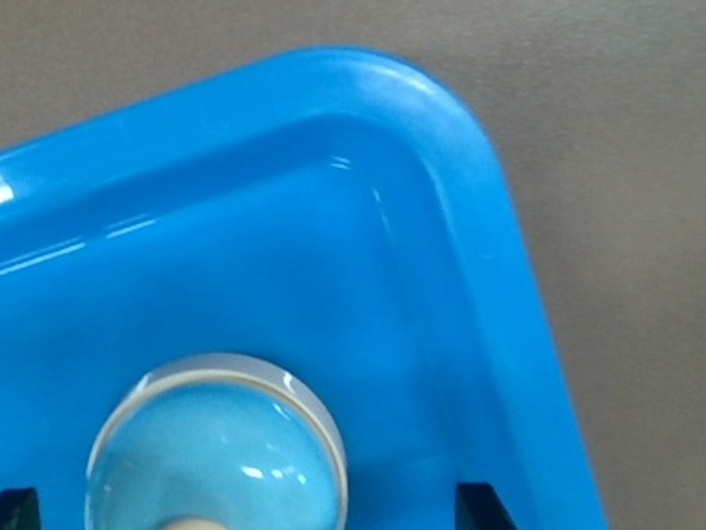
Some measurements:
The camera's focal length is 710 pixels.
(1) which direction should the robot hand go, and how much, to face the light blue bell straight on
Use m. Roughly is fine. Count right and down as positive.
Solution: [-0.01, -0.01]
